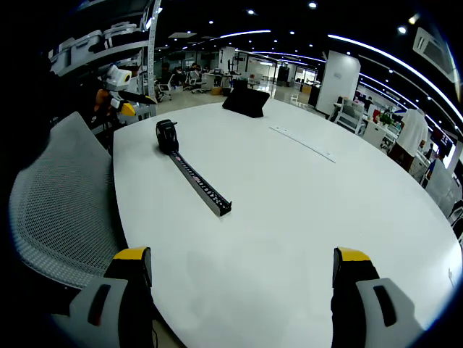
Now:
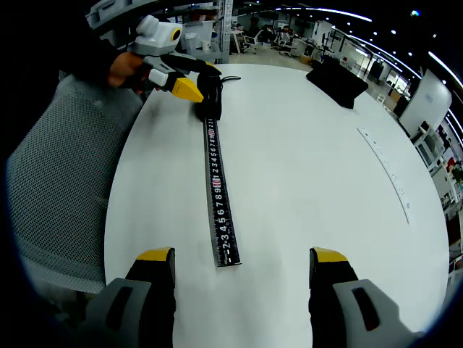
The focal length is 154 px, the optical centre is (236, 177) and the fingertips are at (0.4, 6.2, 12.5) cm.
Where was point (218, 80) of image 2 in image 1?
[171, 124]
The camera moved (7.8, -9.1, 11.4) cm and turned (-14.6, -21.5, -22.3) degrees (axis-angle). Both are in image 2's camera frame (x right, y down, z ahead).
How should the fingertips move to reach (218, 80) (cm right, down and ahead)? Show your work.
Same point in image 1: (171, 124)
Lens distortion: too large to triangulate
Depth by eye ≈ 23.2 cm
Right of the camera ≈ -3.3 cm
Down from the camera ≈ -17.3 cm
From the fingertips = (right, down, depth) − fingertips = (-3.3, -17.3, 23.2) − (0.4, 6.2, 12.5) = (-3.7, -23.5, 10.7) cm
If I closed now, would that point be between the fingertips? no
